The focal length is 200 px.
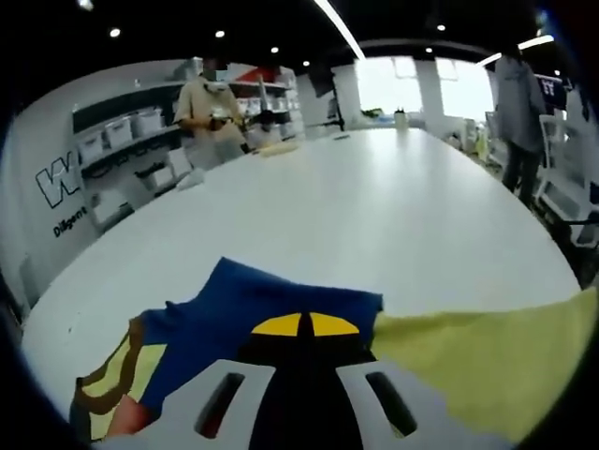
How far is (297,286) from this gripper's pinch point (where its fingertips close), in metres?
0.014

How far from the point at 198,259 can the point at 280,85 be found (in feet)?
13.568

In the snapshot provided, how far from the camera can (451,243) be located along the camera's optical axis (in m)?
0.155

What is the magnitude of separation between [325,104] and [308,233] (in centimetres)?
535.9

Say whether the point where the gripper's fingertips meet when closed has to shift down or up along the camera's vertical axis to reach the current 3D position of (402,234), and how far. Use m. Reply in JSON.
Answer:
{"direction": "up", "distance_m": 0.040}

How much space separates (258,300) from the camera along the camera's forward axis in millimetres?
132

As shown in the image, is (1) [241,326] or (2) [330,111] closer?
(1) [241,326]

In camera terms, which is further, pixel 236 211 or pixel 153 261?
pixel 236 211

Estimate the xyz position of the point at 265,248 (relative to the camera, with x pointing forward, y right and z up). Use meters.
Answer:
(0.215, -0.042, -0.027)

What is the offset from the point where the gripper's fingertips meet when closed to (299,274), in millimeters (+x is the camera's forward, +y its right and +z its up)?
(45, -1, 7)

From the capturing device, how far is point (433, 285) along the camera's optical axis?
0.401 feet

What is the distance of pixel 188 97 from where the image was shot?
39.60 inches

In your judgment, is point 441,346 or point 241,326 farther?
point 241,326

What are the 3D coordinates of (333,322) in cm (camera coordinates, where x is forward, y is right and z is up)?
(9.1, 1.5, -4.9)

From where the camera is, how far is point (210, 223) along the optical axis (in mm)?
312

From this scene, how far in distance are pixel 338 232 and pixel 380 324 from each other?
0.410 feet

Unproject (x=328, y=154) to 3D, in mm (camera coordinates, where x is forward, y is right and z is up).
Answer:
(656, 84, 242)

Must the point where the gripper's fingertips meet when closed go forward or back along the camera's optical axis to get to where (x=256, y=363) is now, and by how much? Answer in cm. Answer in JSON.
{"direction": "back", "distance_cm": 6.4}

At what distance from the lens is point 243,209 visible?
1.112 feet

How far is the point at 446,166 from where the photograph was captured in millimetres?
359

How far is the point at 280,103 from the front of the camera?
3.423 m

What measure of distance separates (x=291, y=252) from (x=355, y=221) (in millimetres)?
85

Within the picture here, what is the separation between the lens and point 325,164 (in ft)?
1.695

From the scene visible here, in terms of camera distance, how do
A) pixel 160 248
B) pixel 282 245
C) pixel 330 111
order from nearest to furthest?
pixel 282 245
pixel 160 248
pixel 330 111

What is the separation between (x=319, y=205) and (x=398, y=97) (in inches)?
219.42

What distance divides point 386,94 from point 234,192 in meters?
5.476

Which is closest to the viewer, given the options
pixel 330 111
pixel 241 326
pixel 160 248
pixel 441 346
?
pixel 441 346
